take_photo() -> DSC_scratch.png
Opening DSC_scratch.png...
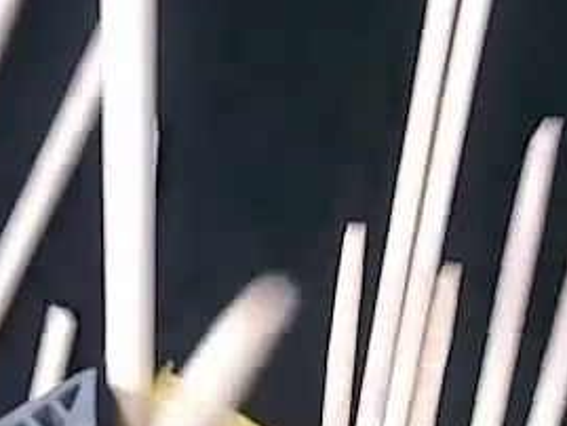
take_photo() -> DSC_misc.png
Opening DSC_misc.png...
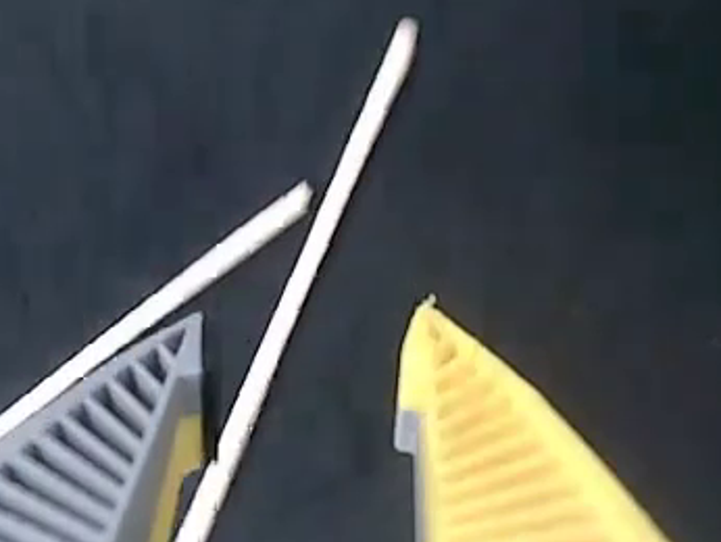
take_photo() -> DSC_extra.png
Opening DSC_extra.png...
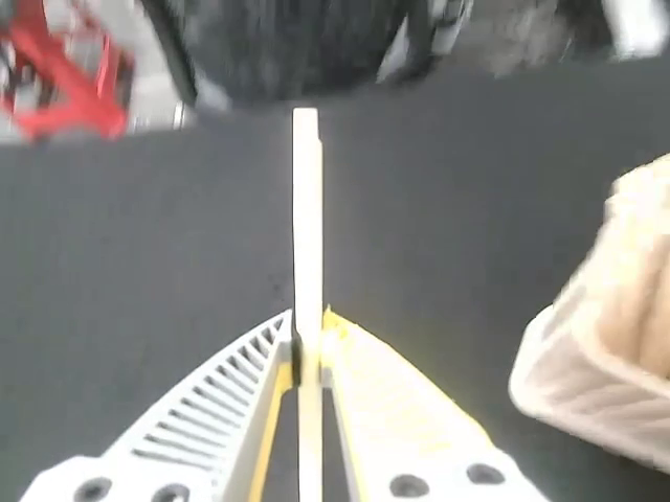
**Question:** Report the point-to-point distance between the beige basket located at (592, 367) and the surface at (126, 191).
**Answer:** I'd say 415 millimeters.

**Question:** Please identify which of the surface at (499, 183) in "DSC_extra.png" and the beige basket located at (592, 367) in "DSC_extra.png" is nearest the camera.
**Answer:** The beige basket located at (592, 367) in "DSC_extra.png" is the nearer one.

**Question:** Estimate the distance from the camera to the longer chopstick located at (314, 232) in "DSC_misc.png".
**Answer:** Maybe 244 millimeters.

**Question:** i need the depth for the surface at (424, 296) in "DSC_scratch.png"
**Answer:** 226 millimeters, roughly.

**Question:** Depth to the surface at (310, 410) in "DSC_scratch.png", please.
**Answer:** The depth is 226 millimeters.

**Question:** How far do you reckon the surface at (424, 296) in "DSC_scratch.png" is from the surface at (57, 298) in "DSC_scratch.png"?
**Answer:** That's roughly 86 millimeters.

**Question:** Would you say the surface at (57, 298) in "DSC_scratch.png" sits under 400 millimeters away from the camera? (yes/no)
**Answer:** Yes

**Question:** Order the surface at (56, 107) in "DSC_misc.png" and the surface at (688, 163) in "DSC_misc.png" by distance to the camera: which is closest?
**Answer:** Closer: the surface at (688, 163) in "DSC_misc.png"

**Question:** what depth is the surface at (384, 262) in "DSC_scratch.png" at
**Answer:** Estimated at 227 millimeters.

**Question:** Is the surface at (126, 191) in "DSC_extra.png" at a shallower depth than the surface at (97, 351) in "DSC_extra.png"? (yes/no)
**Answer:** No

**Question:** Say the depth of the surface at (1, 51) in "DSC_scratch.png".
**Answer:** 225 millimeters, roughly.

